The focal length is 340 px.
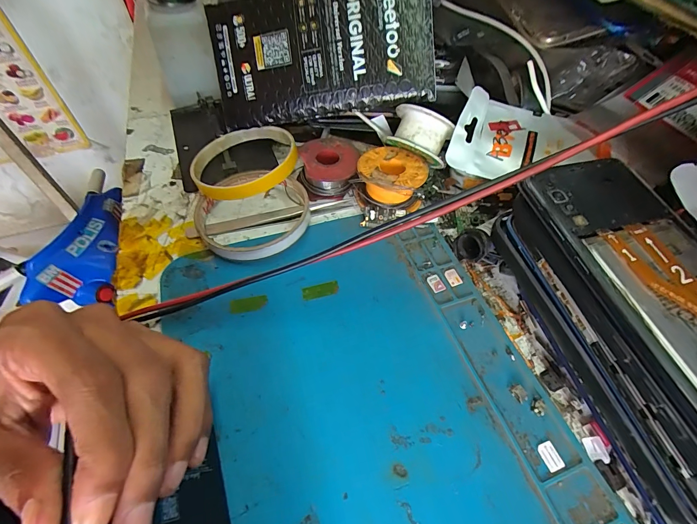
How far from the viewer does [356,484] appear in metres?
0.166

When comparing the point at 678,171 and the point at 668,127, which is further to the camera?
the point at 668,127

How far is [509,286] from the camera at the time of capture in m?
0.239

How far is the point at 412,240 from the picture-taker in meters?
0.256

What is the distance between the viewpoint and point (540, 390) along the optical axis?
7.64 inches

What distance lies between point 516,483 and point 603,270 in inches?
4.35

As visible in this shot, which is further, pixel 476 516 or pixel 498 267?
pixel 498 267

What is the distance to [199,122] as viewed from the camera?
1.095 feet

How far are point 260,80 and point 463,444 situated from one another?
29.1 cm

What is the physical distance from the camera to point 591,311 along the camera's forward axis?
0.164 m

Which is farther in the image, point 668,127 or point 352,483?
point 668,127

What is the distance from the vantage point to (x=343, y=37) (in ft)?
0.831

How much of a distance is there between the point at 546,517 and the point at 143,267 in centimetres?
27.2

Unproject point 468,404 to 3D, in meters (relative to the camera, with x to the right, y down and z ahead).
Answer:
(0.066, 0.078, 0.188)

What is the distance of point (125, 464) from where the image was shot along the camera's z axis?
0.352ft

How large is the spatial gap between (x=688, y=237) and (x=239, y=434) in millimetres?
252

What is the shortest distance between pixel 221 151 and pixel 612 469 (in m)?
0.339

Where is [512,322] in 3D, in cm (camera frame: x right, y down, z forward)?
(10.5, 3.9, 22.1)

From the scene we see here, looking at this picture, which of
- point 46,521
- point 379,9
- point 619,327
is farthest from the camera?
point 379,9

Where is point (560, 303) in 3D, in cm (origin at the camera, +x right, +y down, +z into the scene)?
(11.4, 2.2, 18.5)

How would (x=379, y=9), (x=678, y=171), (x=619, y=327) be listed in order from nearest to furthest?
(x=619, y=327) < (x=678, y=171) < (x=379, y=9)

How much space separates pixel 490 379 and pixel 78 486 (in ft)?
0.614

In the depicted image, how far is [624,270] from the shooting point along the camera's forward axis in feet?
0.528
